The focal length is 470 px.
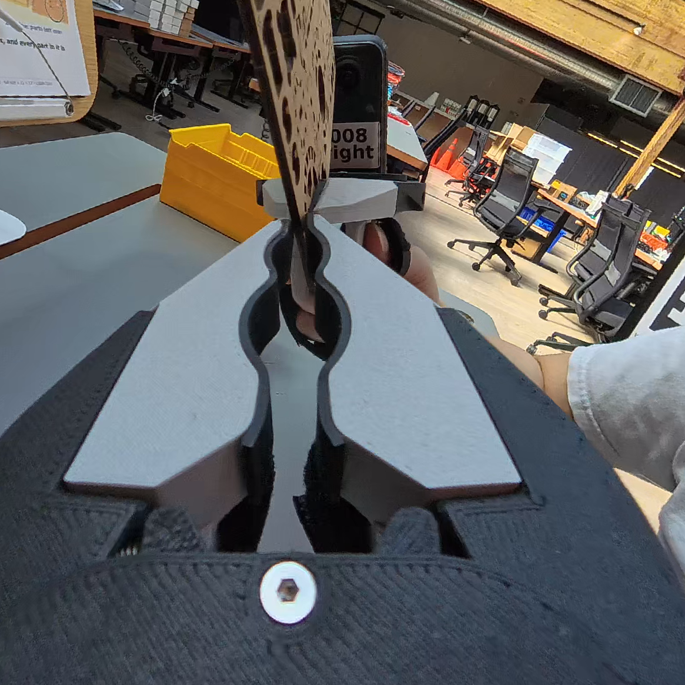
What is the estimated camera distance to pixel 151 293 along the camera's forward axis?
0.46 meters

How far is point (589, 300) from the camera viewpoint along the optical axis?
9.630 feet

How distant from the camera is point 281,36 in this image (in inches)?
4.42

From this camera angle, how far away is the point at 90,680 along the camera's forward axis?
0.05 metres

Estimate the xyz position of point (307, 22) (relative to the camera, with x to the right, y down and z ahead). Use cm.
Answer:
(-1.3, -11.0, 14.5)

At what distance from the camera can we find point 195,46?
10.828 ft

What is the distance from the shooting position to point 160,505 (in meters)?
0.07

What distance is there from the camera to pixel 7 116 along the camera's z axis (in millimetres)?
302

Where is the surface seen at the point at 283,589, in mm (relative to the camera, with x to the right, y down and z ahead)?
(-7, 26, 57)

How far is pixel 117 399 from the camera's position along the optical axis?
0.251 feet

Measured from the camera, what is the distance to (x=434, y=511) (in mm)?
68

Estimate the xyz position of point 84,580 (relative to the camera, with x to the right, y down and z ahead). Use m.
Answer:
(-0.029, 0.025, 0.054)
